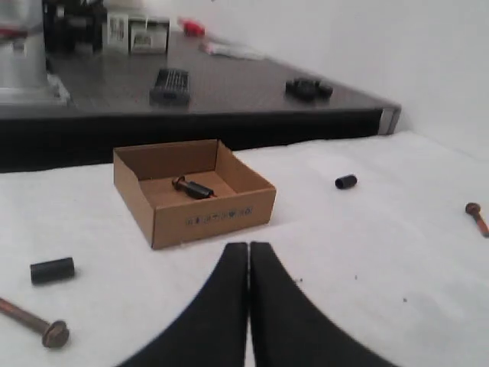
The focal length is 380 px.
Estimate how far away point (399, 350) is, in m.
0.317
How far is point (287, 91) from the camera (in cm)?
86.3
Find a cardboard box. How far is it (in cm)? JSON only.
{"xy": [215, 222], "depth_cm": 40.3}
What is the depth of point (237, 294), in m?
0.085
